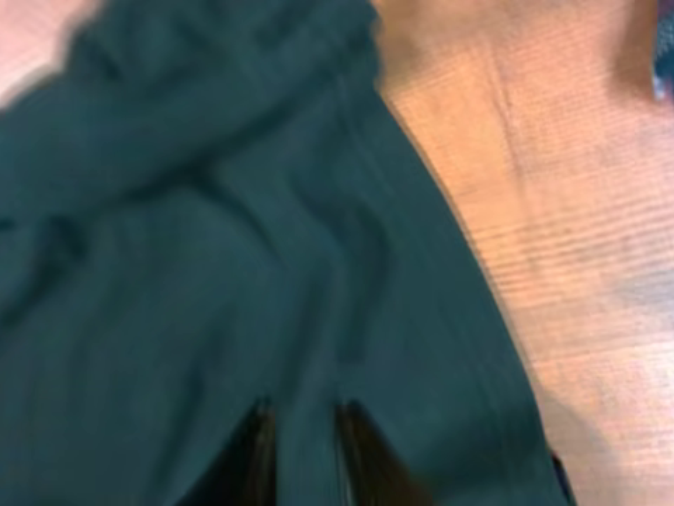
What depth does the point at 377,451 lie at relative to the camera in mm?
69

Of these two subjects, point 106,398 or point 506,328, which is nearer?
point 506,328

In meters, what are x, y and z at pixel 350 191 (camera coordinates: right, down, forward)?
(0.005, -0.026, 0.192)

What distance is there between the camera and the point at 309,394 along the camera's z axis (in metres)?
0.209

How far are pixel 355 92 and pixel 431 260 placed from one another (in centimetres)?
7.5

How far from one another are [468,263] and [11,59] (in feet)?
0.777

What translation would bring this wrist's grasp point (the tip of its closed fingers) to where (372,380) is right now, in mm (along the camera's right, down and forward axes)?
(20, 22, 108)

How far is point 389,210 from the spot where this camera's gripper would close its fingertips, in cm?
11.2

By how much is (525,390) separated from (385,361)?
0.059 meters

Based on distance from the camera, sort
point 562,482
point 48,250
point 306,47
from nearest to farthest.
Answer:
point 306,47 → point 562,482 → point 48,250

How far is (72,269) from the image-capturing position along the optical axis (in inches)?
8.98

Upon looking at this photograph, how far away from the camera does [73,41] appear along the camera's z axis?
0.205 metres

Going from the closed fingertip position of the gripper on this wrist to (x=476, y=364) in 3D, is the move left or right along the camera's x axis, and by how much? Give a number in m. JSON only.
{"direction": "right", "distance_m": 0.064}

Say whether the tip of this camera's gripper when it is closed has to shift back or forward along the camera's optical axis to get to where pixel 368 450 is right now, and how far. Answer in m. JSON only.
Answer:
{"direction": "back", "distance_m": 0.025}

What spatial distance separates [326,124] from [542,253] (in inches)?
3.97

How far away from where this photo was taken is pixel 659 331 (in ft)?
0.588

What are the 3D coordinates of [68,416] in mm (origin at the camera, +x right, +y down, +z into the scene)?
(-150, 91, 245)

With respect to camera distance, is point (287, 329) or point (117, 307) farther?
point (117, 307)

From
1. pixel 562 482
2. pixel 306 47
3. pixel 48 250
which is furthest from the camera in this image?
pixel 48 250

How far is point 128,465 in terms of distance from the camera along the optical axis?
0.783 feet

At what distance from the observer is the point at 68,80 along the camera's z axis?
0.207 m

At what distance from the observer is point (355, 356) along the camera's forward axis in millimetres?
202

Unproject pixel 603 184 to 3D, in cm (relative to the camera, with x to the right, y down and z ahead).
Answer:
(9.9, -2.5, 17.3)

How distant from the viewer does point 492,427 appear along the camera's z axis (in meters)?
0.199

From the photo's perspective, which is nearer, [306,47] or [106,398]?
[306,47]

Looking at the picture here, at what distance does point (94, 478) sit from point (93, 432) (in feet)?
0.089

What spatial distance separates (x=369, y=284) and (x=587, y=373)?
0.094 meters
